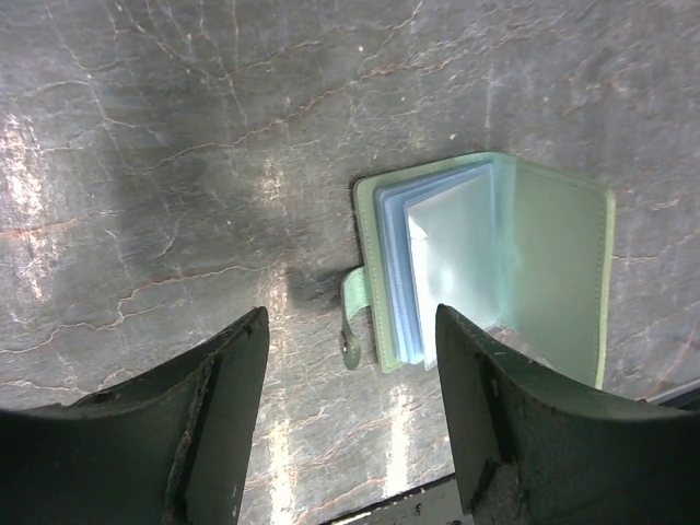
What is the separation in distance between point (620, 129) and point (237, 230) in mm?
246

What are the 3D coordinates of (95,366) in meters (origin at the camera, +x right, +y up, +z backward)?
(-0.104, -0.041, -0.168)

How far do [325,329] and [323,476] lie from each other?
0.09 metres

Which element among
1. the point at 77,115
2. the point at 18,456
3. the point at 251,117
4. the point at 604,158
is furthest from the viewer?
the point at 604,158

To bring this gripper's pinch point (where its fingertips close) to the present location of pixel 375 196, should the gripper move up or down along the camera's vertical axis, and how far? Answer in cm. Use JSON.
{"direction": "up", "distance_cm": 5.1}

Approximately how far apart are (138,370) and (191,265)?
0.05 m

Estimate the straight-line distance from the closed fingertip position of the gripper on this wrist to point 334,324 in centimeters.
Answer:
6.5

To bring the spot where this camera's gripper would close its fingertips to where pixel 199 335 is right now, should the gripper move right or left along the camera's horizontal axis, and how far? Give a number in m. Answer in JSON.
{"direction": "left", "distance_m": 0.065}

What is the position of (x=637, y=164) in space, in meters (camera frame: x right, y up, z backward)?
(0.190, 0.067, -0.287)

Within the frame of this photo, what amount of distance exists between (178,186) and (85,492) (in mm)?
129

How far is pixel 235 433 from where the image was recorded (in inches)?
4.24

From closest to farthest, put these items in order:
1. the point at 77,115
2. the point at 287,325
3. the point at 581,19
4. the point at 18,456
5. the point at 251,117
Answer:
the point at 18,456
the point at 77,115
the point at 251,117
the point at 287,325
the point at 581,19

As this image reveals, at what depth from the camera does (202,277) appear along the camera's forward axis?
0.18 metres

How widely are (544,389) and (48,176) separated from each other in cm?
16.3

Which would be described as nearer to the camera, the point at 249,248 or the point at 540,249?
the point at 249,248

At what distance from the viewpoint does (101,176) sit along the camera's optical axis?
15.2 centimetres

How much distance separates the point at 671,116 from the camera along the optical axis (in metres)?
0.29

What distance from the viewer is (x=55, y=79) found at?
0.14 metres

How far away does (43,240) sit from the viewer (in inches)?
5.86

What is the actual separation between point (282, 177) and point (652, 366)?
0.37 meters

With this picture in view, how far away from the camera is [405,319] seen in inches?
8.71

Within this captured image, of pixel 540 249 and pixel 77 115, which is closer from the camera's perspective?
pixel 77 115

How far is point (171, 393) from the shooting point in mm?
77

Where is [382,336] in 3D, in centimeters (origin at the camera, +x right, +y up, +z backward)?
(1.4, -3.8, -22.7)

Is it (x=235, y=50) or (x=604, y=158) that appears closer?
(x=235, y=50)

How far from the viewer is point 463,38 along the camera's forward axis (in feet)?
0.66

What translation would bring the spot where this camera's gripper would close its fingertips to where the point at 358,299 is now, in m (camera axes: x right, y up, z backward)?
(0.003, 0.002, -0.065)
